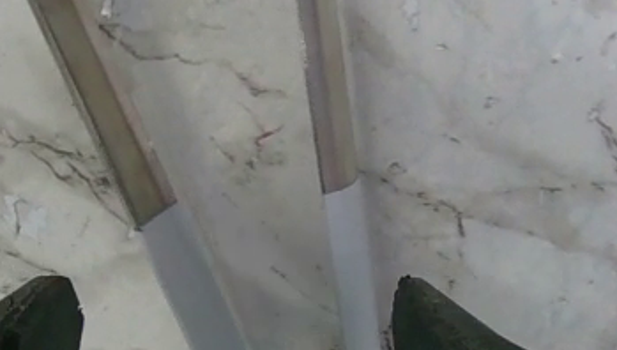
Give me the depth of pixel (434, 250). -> 7.5 inches
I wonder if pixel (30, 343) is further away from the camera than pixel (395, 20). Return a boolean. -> False
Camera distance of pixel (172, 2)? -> 7.4 inches
